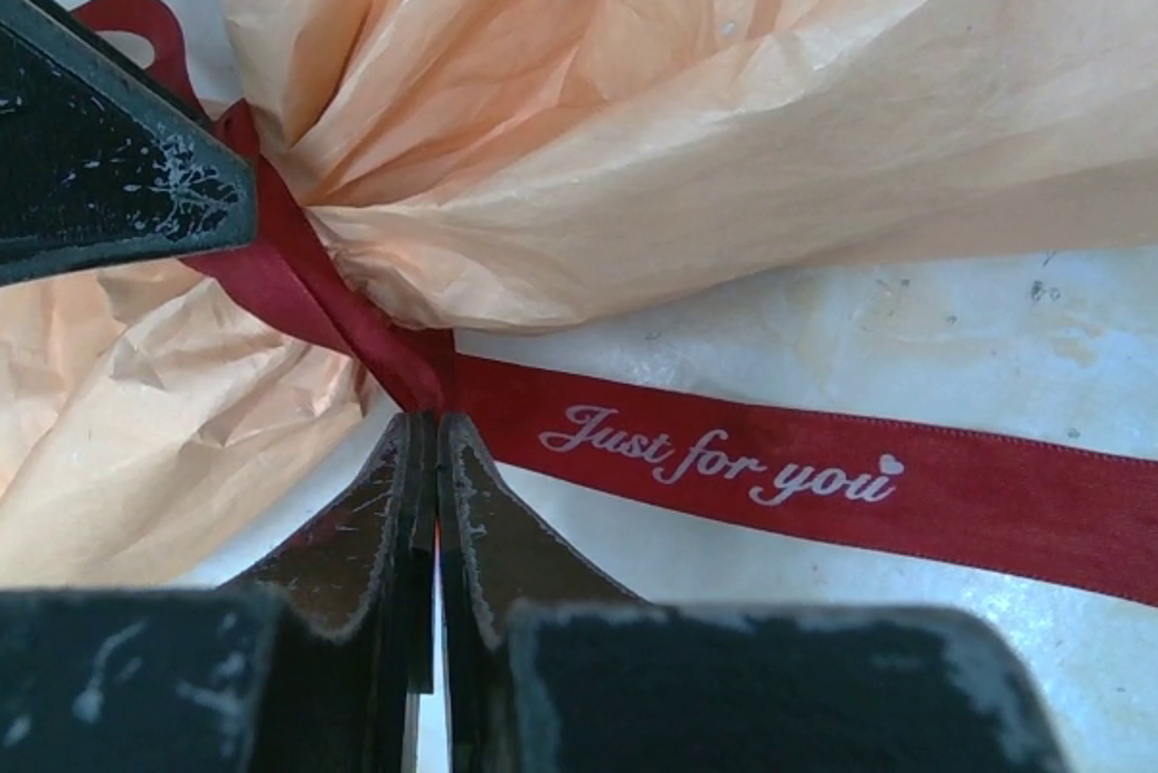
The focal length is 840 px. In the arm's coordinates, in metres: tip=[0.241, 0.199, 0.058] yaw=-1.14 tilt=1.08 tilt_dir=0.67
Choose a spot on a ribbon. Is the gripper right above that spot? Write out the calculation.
Ribbon: at (1139, 531)
Going straight down, the gripper lands at: (516, 435)
Error right in the picture ≈ 0.116 m
Error up in the picture ≈ -0.017 m
Picture right, in the arm's axes = (cos(yaw), sin(yaw)) = (cos(-1.14), sin(-1.14)) = (0.418, -0.909)
Picture up, in the arm's axes = (-sin(yaw), cos(yaw)) = (0.909, 0.418)
Move = error right · picture right + error up · picture up = 0.116 · (0.418, -0.909) + (-0.017) · (0.909, 0.418) = (0.033, -0.113) m
Goal = tip + move = (0.241, 0.199) + (0.033, -0.113) = (0.274, 0.086) m
Distance to move = √(0.033² + (-0.113)²) = 0.118 m
Lined up (within 0.02 m)? 0.118 ≥ 0.02, so no
